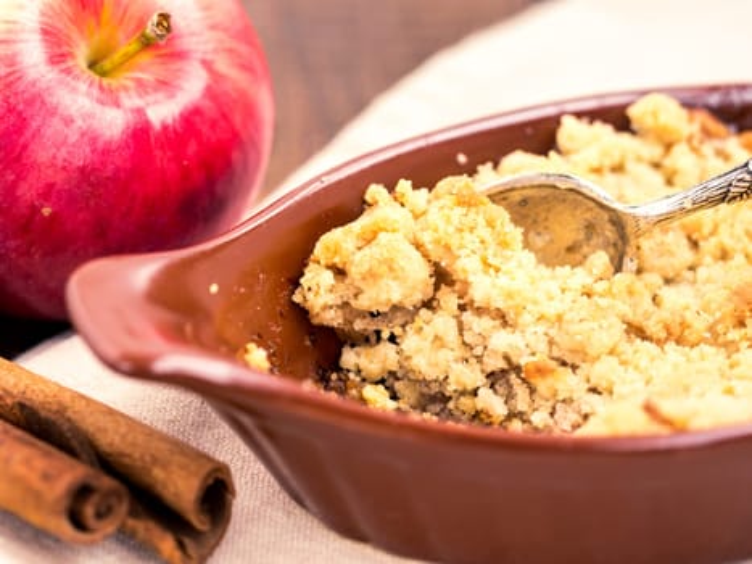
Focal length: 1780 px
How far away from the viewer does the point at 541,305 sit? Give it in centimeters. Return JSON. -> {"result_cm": 34.0}
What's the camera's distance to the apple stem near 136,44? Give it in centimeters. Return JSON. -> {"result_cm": 37.9}
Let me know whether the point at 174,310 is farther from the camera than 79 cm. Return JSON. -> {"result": false}
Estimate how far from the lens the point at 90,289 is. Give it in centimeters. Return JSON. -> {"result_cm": 30.8}
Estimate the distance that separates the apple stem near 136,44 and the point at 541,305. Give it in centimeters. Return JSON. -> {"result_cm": 10.7}
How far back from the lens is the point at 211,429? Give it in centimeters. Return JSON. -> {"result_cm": 35.9}
